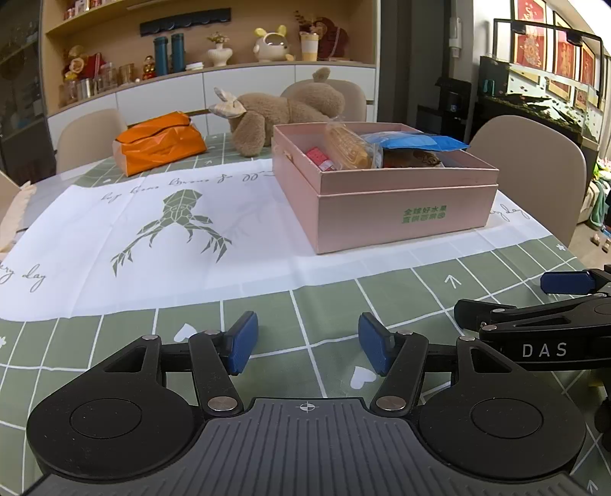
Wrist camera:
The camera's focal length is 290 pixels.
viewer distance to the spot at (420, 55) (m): 2.393
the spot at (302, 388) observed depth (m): 0.137
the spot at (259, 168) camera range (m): 0.399
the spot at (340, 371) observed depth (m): 0.145
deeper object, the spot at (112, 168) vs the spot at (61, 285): spot at (112, 168)
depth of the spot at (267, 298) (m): 0.191
